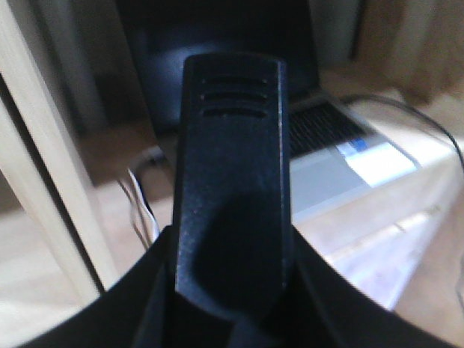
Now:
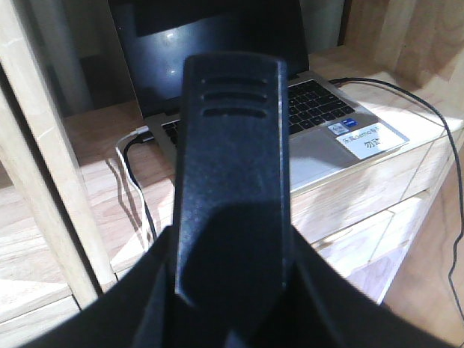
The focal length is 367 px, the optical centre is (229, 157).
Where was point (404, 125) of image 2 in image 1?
[414, 146]
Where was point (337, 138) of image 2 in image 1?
[346, 159]
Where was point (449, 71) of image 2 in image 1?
[461, 92]
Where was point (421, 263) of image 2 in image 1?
[430, 275]
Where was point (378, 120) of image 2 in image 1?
[387, 139]
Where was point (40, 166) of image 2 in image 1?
[59, 209]
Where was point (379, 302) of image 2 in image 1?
[387, 311]
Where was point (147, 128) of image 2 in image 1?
[159, 147]
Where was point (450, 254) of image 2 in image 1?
[457, 265]
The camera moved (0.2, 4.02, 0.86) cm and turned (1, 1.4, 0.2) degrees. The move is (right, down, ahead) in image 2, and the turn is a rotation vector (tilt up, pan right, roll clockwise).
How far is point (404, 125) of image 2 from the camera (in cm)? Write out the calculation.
Same point in image 1: (414, 146)
Lens distortion: small
Without the rotation = (414, 146) rotated by (-1, -1.4, -0.2) degrees = (403, 152)
Shift in y = 152 - 125 = 27 px
Pixels from centre = 152 - 157 = -5 px
Depth = (focal length * move down - pixels from centre * move ahead) / shift = (367 * 4.02 - (-5) * 0.86) / 27 = (1475.34 - (-4.3)) / 27 = 1479.64 / 27 = 54.8 cm
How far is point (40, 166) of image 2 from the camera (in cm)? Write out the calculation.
Same point in image 1: (59, 209)
Lens distortion: small
Without the rotation = (59, 209) rotated by (-1, -1.4, -0.2) degrees = (48, 217)
Shift in y = 217 - 166 = 51 px
Pixels from centre = 217 - 157 = 60 px
Depth = (focal length * move down - pixels from centre * move ahead) / shift = (367 * 4.02 - 60 * 0.86) / 51 = (1475.34 - 51.6) / 51 = 1423.74 / 51 = 27.9 cm
